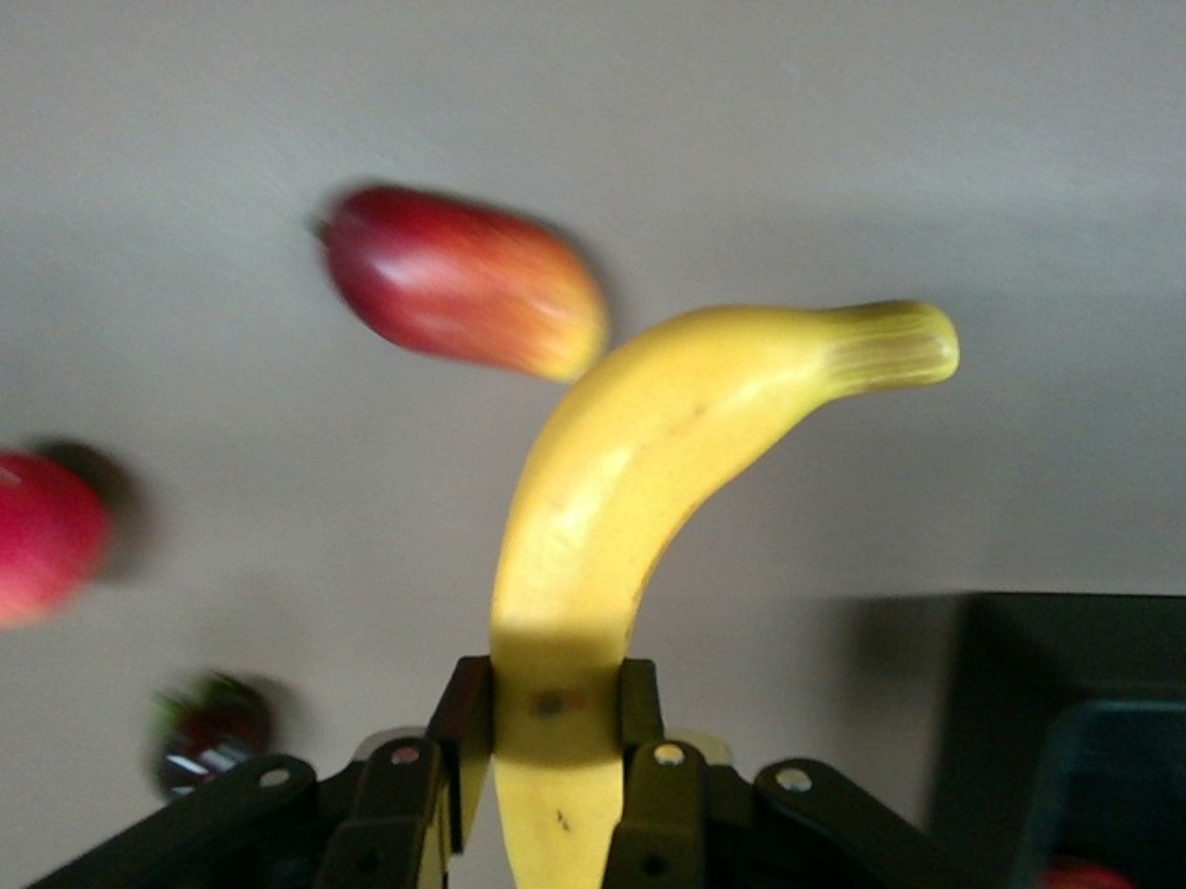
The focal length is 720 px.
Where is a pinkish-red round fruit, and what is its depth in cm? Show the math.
Position in the image: (37, 538)
Endpoints: (56, 463), (56, 606)
Span in the image = 606 − 463 = 143 px
True span ≈ 6.6 cm
Depth = focal length × true span ÷ span in the image = 720 × 6.6 ÷ 143 = 33.2 cm
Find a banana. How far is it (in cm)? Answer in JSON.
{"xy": [612, 482], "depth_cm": 14.3}
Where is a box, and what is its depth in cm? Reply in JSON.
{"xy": [1066, 725], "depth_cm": 28.1}
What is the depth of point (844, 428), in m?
0.343
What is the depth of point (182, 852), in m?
0.092
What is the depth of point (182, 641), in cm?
38.7
